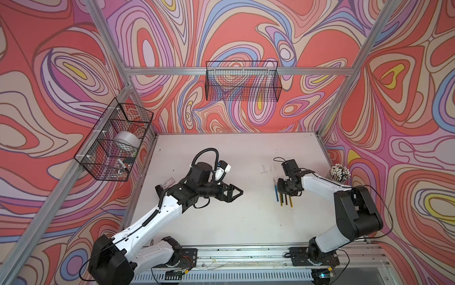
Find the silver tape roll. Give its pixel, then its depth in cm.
(129, 142), 73.9 cm
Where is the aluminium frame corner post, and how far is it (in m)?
(153, 131), 1.223 m
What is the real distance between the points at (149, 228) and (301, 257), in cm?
64.9
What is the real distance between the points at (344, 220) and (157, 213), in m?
0.513
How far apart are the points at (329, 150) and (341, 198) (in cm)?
79.7
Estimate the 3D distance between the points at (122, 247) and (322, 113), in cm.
124.0
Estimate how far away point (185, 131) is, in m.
1.256
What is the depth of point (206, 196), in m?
0.638
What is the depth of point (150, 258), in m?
0.525
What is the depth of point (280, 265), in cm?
73.8
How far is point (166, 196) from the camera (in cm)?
53.1
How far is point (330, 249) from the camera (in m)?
0.607
